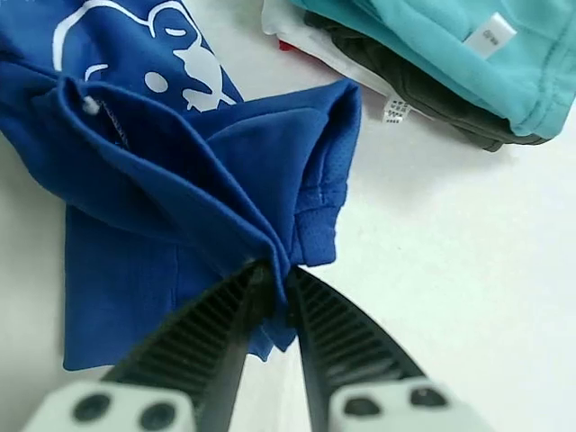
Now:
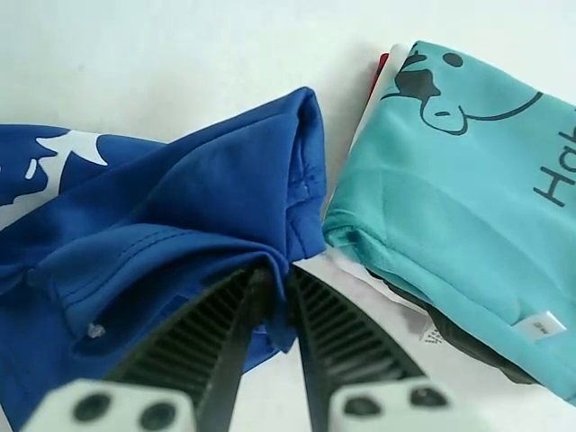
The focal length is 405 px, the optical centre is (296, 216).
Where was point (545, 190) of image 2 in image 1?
out of view
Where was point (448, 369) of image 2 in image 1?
[412, 150]
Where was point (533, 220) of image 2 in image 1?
out of view
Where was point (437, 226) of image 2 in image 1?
out of view
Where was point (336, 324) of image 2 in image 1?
on the gripper
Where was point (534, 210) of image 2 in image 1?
out of view
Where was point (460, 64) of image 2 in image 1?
out of view
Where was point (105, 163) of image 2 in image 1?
out of view
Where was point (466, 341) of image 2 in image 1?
[422, 90]
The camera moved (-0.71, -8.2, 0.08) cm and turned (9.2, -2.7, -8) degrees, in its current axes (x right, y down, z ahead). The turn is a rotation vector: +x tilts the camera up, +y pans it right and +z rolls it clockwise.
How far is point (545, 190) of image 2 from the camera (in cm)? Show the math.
In image 1: out of view, so can't triangulate
Depth by eye ≈ 20.8 cm
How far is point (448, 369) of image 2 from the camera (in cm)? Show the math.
In image 1: (412, 150)
Lens distortion: small
With the camera's turn undone = (412, 150) rotated by (-9.2, 2.7, 8) degrees = (435, 233)
Disparity in y = 233 - 369 = -136 px
Pixels from centre = 233 - 216 = 17 px
Depth = (focal length × move down - pixels from centre × move ahead) / disparity = (405 × (-8.2) - 17 × 0.08) / (-136) = (-3321 - 1.36) / (-136) = -3322.36 / (-136) = 24.4 cm
